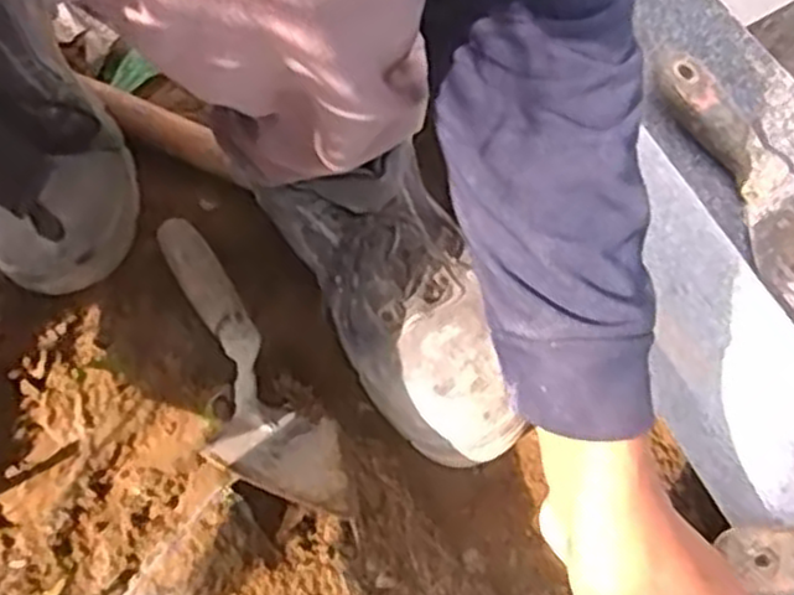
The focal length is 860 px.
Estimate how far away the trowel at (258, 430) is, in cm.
54.4
